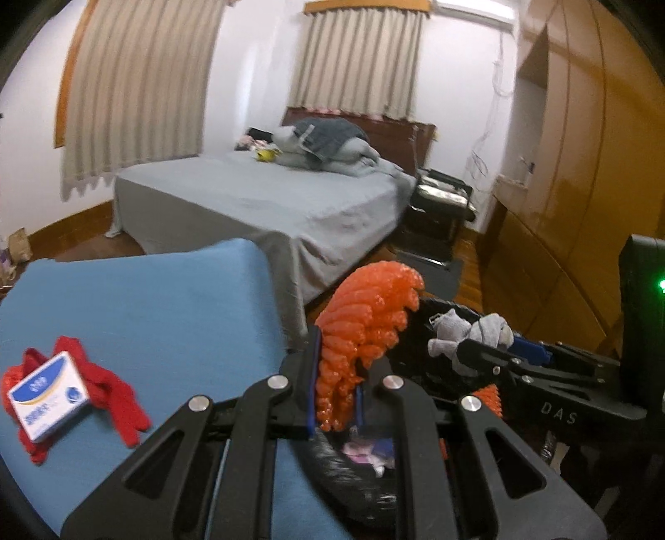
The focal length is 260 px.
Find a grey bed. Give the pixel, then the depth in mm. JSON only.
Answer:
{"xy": [269, 200], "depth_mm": 866}

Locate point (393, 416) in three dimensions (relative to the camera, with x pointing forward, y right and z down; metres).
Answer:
(0.066, 0.018, 0.043)

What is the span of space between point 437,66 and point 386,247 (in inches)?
79.66

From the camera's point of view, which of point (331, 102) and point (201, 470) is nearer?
point (201, 470)

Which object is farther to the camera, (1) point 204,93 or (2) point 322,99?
(2) point 322,99

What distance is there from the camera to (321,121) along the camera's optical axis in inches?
61.46

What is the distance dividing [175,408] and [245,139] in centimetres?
333.2

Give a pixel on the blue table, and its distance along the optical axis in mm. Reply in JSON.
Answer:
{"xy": [167, 310], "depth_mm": 279}

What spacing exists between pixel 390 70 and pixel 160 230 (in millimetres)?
2538

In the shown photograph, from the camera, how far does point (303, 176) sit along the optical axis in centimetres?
143.3

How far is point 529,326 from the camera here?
2.321ft

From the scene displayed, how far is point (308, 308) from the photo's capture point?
3.612 ft

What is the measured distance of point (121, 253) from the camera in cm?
125.0

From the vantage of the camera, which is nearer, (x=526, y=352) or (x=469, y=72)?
(x=526, y=352)

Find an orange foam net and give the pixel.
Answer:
(365,319)

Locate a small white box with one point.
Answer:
[50, 393]

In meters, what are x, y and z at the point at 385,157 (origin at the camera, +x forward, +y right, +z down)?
(2.381, 0.514, -1.175)

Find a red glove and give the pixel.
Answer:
(103,385)

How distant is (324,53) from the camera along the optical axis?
2.135m

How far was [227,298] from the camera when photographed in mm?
328

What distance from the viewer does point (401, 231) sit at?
2.163 m

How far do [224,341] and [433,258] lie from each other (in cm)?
173.6
